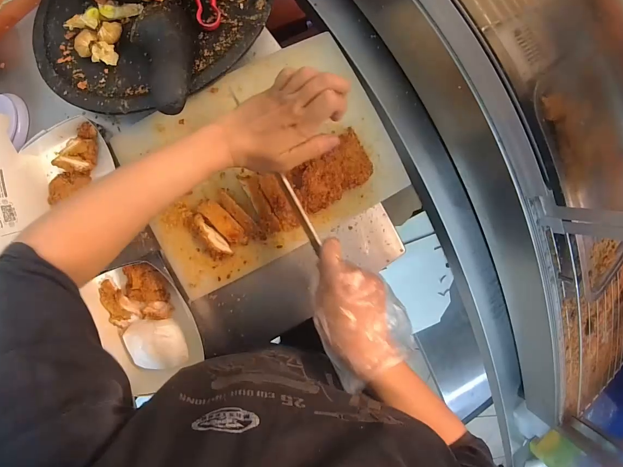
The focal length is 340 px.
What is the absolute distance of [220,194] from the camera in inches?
16.30

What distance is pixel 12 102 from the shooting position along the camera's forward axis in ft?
1.066

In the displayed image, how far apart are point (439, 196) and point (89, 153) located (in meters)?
0.512

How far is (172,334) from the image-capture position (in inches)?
15.79

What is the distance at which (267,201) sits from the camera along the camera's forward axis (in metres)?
0.418

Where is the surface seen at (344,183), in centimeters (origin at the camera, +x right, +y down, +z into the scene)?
(4.2, -6.3, 42.3)

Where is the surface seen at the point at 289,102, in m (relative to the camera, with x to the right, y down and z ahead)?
(-0.017, -0.119, 0.288)

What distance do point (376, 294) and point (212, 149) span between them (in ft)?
0.700

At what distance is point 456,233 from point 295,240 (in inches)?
10.32

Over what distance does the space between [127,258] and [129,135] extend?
0.171 metres

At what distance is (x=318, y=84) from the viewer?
0.903 ft

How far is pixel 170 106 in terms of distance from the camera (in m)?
0.322

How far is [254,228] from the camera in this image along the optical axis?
0.420 m

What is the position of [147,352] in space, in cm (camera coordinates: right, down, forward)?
(-21.3, 16.5, 39.3)

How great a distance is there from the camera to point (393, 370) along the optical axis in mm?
313

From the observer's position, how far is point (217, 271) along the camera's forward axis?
0.425 metres
